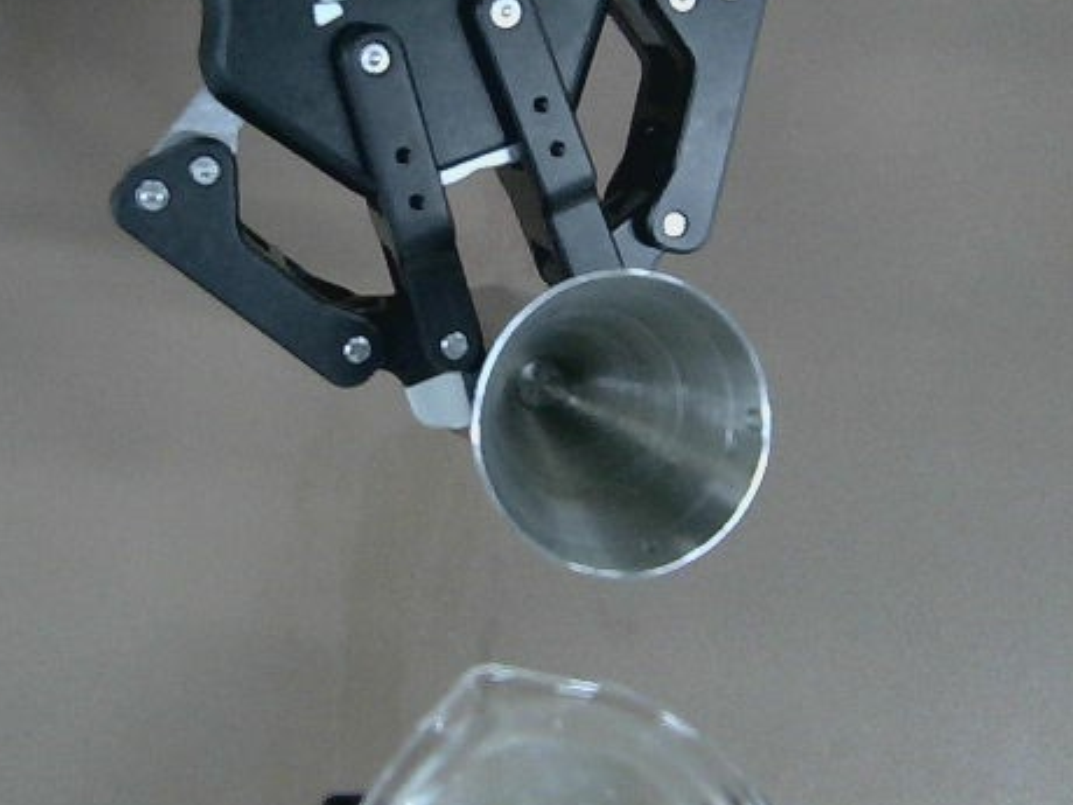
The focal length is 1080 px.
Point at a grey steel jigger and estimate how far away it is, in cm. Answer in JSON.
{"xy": [621, 400], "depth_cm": 20.3}
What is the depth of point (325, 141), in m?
0.189
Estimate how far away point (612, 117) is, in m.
0.390
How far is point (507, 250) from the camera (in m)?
0.379
